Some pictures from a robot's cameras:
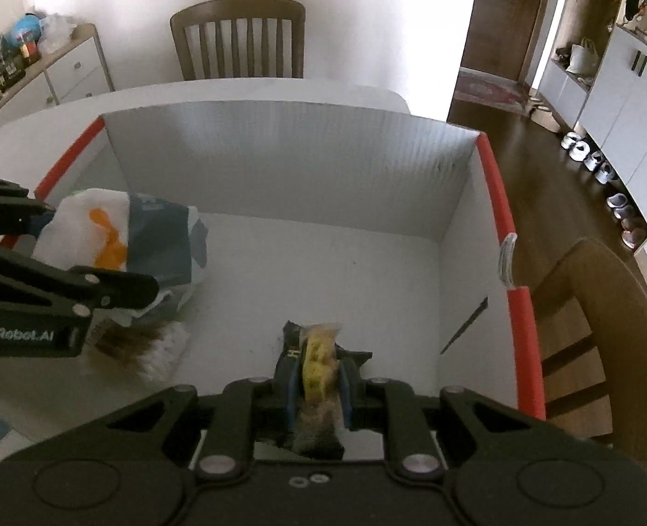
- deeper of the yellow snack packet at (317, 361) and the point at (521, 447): the yellow snack packet at (317, 361)
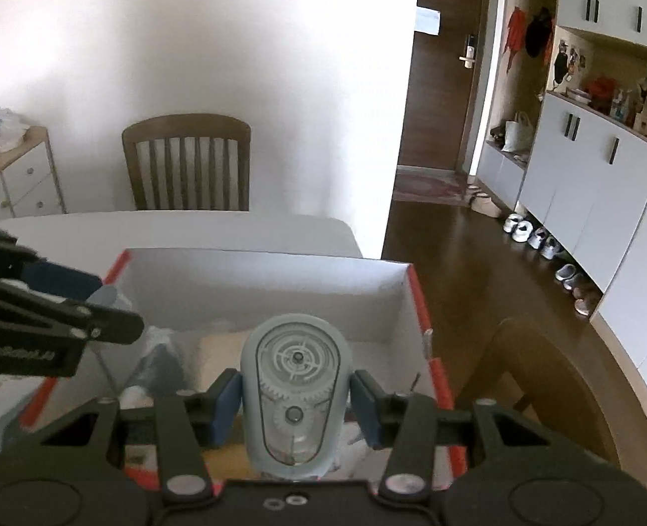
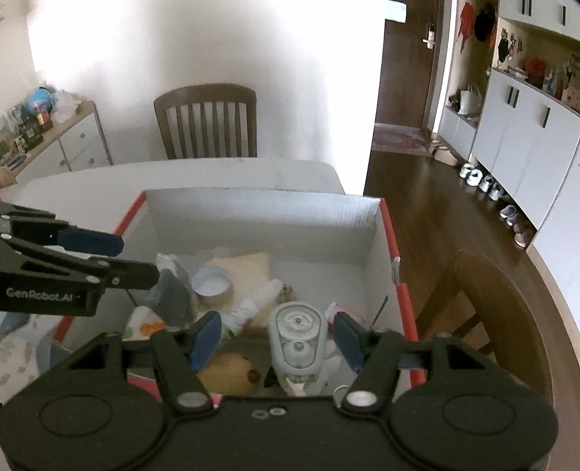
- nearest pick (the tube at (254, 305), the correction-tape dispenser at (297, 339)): the correction-tape dispenser
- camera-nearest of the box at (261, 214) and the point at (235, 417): the point at (235, 417)
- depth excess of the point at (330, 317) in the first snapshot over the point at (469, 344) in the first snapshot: 0.068 metres
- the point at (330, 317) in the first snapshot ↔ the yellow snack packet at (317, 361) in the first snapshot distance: 0.098 metres
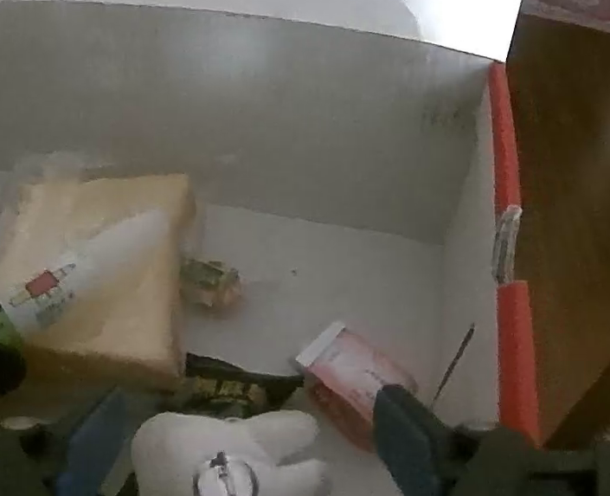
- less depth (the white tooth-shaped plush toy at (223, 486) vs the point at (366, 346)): the white tooth-shaped plush toy at (223, 486)
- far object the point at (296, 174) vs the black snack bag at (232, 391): the point at (296, 174)
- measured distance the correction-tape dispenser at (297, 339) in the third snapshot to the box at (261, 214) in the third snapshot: 0.158 metres
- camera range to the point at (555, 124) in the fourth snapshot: 1.758 metres
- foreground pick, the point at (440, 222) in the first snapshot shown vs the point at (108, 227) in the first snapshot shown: the point at (108, 227) in the first snapshot shown
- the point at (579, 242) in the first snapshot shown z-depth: 0.287 metres
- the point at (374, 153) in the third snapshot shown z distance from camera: 2.342 metres
